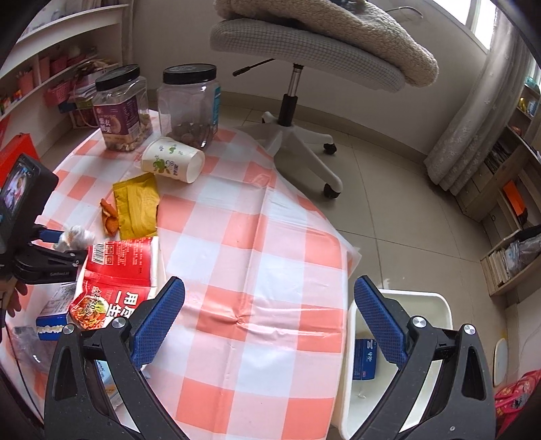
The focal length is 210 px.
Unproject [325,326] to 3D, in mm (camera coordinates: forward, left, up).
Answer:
(215, -64, -122)

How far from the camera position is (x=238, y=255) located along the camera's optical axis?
0.829 ft

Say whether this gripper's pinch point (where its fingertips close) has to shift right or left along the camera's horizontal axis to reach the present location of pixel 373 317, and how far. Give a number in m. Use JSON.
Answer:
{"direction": "right", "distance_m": 0.049}

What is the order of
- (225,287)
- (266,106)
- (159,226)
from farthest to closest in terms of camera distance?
(266,106) → (159,226) → (225,287)

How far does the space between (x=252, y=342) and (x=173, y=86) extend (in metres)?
0.370

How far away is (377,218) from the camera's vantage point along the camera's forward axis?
0.727 metres

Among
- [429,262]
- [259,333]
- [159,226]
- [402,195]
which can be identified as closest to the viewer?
[259,333]

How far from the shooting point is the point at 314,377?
0.176 meters

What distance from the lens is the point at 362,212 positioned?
73.1 cm

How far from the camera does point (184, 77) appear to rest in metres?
0.241

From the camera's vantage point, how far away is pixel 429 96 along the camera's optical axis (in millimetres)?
796

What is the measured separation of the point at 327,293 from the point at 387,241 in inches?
22.01

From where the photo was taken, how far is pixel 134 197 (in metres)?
0.258

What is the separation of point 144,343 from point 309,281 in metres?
0.211

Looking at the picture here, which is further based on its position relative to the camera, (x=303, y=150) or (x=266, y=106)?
(x=266, y=106)

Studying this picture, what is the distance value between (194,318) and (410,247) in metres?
0.792

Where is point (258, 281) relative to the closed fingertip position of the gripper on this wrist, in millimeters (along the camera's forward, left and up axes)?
(106, 16, -34)

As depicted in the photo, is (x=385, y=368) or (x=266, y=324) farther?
(x=385, y=368)

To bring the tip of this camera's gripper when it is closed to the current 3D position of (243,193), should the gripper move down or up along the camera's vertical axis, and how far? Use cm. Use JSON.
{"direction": "up", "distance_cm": 7.9}

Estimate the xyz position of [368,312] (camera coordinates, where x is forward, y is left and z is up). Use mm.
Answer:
(91, -50, -47)

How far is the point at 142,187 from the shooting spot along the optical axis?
27.2 centimetres

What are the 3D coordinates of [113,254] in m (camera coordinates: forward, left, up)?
(0.176, 0.170, -0.036)

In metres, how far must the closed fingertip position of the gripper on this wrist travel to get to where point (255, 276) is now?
0.115

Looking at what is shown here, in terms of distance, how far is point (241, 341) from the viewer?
191 mm

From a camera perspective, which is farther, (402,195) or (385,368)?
(402,195)

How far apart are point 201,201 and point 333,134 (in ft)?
3.365

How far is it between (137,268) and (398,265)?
732 millimetres
